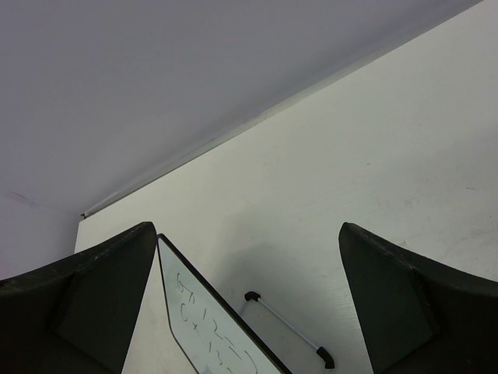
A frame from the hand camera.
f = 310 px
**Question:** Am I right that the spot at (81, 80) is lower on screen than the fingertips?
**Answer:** No.

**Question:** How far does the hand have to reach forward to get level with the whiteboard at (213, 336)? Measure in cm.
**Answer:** Around 1.2 centimeters forward.

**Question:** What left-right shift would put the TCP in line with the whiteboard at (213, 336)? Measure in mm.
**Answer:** That's 36 millimeters to the left.

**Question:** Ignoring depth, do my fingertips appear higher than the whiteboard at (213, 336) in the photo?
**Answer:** Yes.

